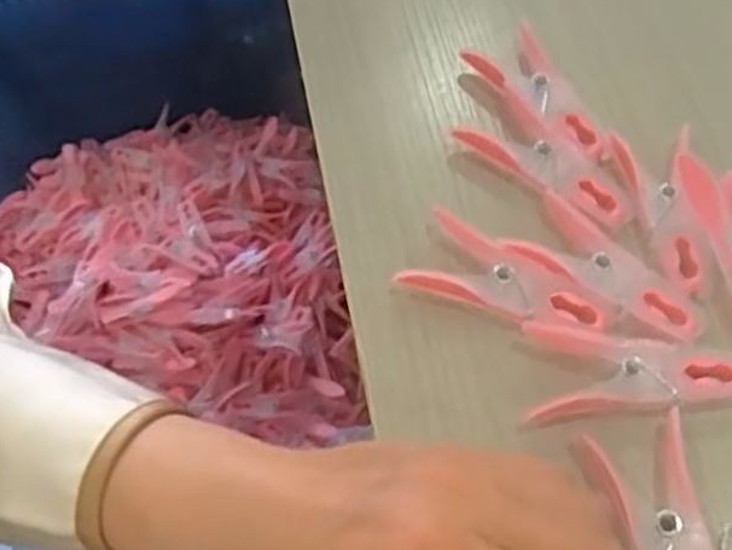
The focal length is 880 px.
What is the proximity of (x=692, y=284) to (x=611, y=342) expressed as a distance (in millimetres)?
44

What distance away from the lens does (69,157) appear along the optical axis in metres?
0.939

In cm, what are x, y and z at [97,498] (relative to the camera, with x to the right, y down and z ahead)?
(-7.9, 6.6, 27.2)

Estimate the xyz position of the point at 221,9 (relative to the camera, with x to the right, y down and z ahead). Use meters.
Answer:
(-0.165, -0.309, 1.034)

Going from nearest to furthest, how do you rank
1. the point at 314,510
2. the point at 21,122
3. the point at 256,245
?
the point at 314,510
the point at 256,245
the point at 21,122

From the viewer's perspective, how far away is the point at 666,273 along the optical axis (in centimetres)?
31.8

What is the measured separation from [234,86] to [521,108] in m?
0.789

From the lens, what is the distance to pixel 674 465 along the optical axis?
0.283 m

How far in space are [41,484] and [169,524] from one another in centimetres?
4.3

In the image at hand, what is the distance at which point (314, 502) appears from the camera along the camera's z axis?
0.248 meters

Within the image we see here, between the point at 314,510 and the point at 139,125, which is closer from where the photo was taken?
the point at 314,510

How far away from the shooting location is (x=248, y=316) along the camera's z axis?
833 millimetres

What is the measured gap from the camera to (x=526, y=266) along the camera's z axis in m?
0.319

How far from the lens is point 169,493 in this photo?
10.49 inches

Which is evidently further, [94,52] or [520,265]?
[94,52]

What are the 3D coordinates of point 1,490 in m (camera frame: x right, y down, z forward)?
(-0.110, 0.065, 0.284)

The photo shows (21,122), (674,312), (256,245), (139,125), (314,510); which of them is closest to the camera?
(314,510)

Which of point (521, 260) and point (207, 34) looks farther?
point (207, 34)

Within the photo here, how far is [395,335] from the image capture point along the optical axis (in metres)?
0.322

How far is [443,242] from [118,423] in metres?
0.134

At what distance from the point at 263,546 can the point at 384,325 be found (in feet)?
0.328

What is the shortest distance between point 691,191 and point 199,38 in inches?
32.88
